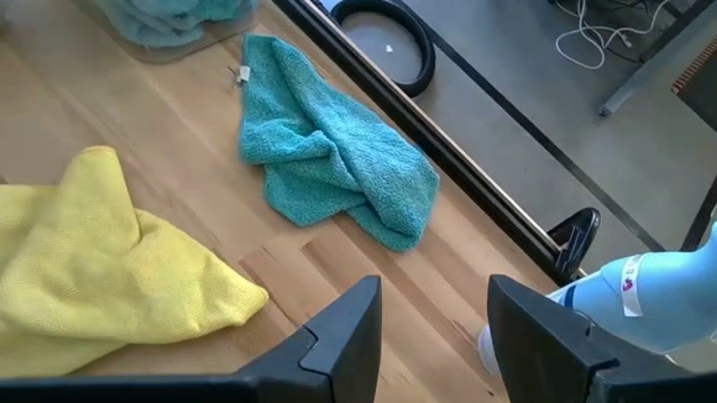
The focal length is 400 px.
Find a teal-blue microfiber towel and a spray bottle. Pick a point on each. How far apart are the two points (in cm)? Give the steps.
Teal-blue microfiber towel: at (341, 165), depth ~ 36.9 cm
Spray bottle: at (669, 298), depth ~ 21.0 cm
Offset in the image plane ~ 21.7 cm
Depth offset = 36.9 - 21.0 = 15.9 cm
Straight-line distance = sqrt(offset in the image plane**2 + depth offset**2) = sqrt(21.7**2 + 15.9**2) = 26.9 cm
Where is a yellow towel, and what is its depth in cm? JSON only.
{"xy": [114, 283], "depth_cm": 26.9}
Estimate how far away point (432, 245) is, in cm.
40.5
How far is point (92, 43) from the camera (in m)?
0.381
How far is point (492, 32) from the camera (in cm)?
215.8
